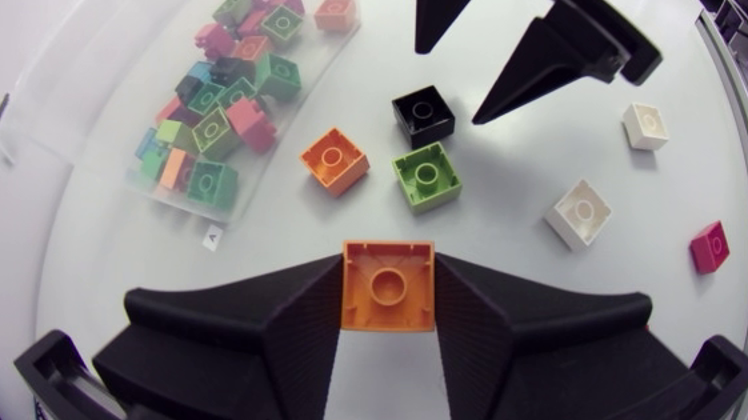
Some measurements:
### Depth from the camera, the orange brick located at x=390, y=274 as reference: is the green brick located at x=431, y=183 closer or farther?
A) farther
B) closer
A)

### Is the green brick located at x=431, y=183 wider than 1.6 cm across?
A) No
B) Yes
B)

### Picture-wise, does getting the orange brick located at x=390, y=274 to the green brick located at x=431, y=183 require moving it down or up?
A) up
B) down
A)

